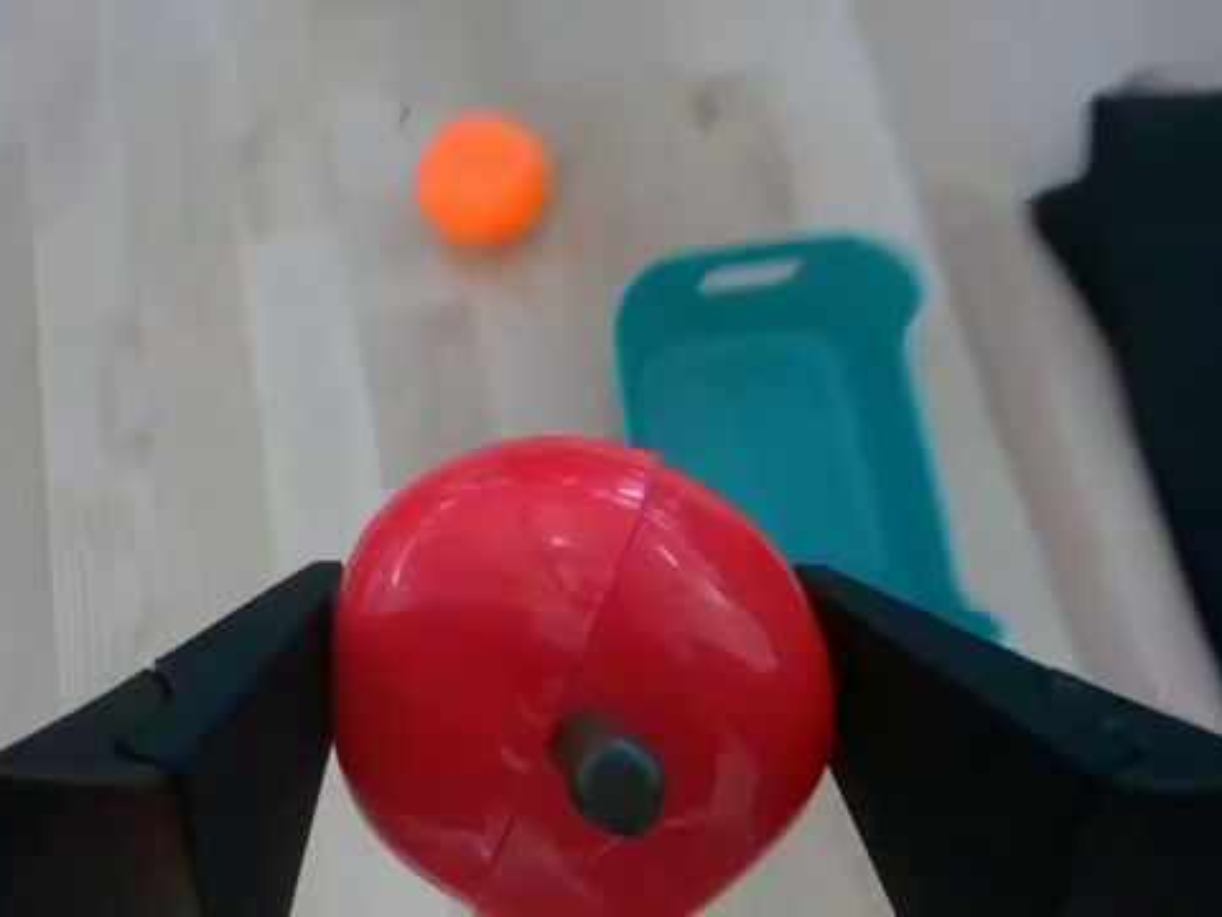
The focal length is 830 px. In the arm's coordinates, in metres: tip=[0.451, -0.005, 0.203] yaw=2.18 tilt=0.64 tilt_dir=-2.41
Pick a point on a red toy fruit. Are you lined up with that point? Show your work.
Red toy fruit: at (584, 671)
Where the gripper would land if it went straight down: (584, 611)
Error right in the image ≈ 0.000 m
Error up in the image ≈ -0.009 m
Image right, in the arm's axes = (cos(yaw), sin(yaw)) = (cos(2.18), sin(2.18)) = (-0.572, 0.820)
Image up, in the arm's axes = (-sin(yaw), cos(yaw)) = (-0.820, -0.572)
Move = error right * image right + error up * image up = 0.000 * (-0.572, 0.820) + (-0.009) * (-0.820, -0.572) = (0.007, 0.005) m
Goal = tip + move = (0.451, -0.005) + (0.007, 0.005) = (0.458, 0.000) m
Distance to move = sqrt(0.007^2 + 0.005^2) = 0.009 m
Lined up (within 0.02 m)? 0.009 < 0.02, so yes
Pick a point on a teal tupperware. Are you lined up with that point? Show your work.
Teal tupperware: at (759, 327)
Where the gripper would land if it went straight down: (584, 611)
Error right in the image ≈ 0.068 m
Error up in the image ≈ 0.127 m
Image right, in the arm's axes = (cos(yaw), sin(yaw)) = (cos(2.18), sin(2.18)) = (-0.572, 0.820)
Image up, in the arm's axes = (-sin(yaw), cos(yaw)) = (-0.820, -0.572)
Move = error right * image right + error up * image up = 0.068 * (-0.572, 0.820) + 0.127 * (-0.820, -0.572) = (-0.143, -0.017) m
Goal = tip + move = (0.451, -0.005) + (-0.143, -0.017) = (0.308, -0.022) m
Distance to move = sqrt((-0.143)^2 + (-0.017)^2) = 0.144 m
Lined up (within 0.02 m)? 0.144 >= 0.02, so no
